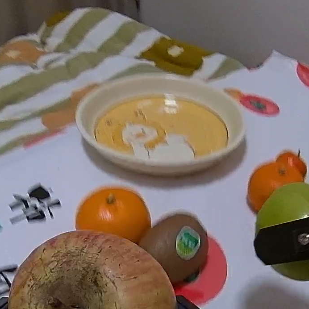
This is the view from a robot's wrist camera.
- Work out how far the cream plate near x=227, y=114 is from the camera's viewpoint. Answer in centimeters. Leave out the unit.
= 42.3
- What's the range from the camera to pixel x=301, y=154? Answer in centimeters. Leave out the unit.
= 40.1
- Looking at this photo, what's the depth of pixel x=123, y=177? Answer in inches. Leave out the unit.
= 13.9
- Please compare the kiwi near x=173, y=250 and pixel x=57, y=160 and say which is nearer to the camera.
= kiwi near x=173, y=250
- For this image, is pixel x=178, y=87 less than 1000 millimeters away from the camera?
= Yes
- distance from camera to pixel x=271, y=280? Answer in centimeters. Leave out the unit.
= 26.0
